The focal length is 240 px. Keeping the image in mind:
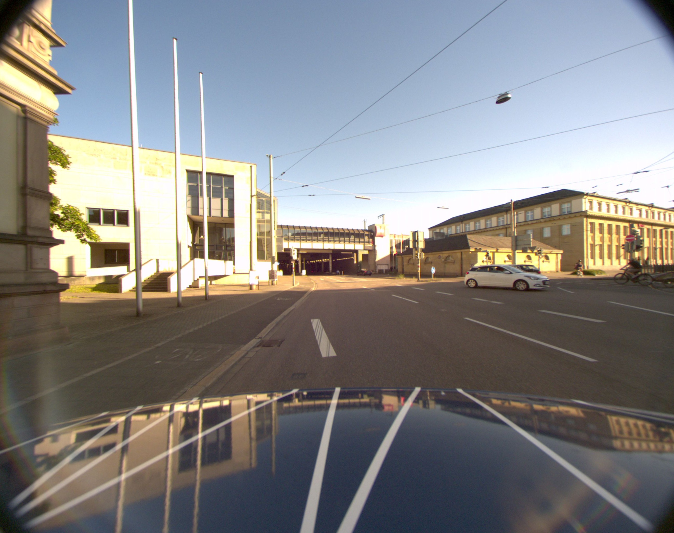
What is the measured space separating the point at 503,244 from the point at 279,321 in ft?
123

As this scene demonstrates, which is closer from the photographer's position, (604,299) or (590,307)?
(590,307)

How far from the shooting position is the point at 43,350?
13.9 feet

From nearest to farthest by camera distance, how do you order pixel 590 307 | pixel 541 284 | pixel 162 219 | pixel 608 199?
1. pixel 590 307
2. pixel 541 284
3. pixel 162 219
4. pixel 608 199

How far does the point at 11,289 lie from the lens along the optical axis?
155 inches

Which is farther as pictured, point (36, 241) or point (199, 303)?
point (199, 303)

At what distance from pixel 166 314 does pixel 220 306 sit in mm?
1977

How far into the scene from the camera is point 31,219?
422 centimetres

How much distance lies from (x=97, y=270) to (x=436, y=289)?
2527 cm

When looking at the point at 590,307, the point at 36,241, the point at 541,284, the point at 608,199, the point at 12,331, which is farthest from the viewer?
the point at 608,199

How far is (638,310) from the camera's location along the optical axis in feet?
24.4

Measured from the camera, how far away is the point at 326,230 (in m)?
49.5

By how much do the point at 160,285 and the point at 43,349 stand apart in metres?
12.3

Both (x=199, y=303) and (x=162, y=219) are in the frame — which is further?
(x=162, y=219)

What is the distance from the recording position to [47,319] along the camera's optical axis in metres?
4.41

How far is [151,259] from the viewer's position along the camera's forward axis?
1951 centimetres

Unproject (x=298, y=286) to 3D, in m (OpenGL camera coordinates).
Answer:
(-3.51, -1.49, -20.97)

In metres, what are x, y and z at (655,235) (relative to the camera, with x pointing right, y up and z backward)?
(67.35, 7.16, -50.23)

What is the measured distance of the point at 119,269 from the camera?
18845 mm

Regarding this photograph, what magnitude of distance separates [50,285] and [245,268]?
18059 millimetres

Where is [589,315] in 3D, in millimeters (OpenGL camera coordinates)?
(7408, -1363, -6970)

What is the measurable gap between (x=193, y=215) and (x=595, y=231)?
2418 inches

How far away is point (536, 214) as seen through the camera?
4674cm
